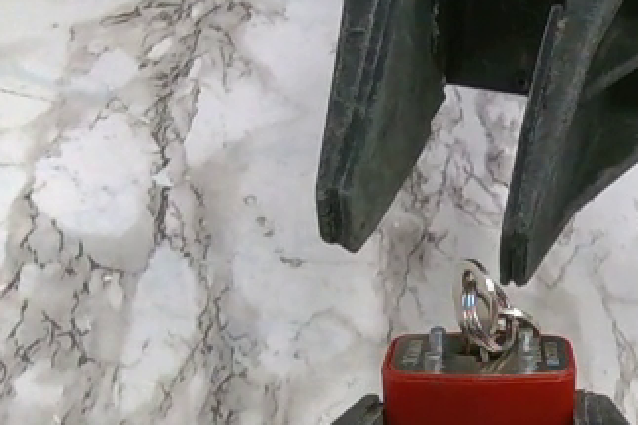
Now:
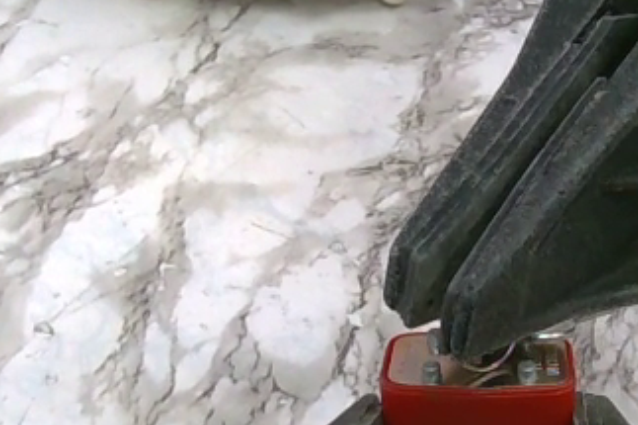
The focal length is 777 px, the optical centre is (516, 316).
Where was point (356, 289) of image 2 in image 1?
[154, 148]
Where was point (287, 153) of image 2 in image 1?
[17, 5]
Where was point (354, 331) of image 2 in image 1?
[165, 191]
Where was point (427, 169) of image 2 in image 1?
[194, 9]
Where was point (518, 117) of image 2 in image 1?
moved
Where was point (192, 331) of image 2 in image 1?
out of view
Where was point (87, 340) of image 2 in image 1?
out of view
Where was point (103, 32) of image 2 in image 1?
out of view
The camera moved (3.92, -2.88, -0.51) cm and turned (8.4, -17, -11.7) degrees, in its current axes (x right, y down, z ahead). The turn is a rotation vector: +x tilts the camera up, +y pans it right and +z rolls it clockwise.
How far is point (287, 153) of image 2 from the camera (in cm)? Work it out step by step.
Same point in image 1: (17, 5)
Lens distortion: too large to triangulate
Depth by eye ≈ 42.1 cm
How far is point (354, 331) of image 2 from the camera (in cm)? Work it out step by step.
Same point in image 1: (165, 191)
Lens distortion: small
With the camera's turn undone = (165, 191) rotated by (-8.4, 17, 11.7) degrees = (436, 271)
Shift in x = 436 − 354 = 82 px
Pixels from centre = 436 − 516 = -80 px
Depth = (focal length × move right − pixels from centre × move ahead) / shift = (777 × 3.92 − (-80) × (-0.51)) / 82 = (3045.84 − 40.8) / 82 = 3005.04 / 82 = 36.6 cm
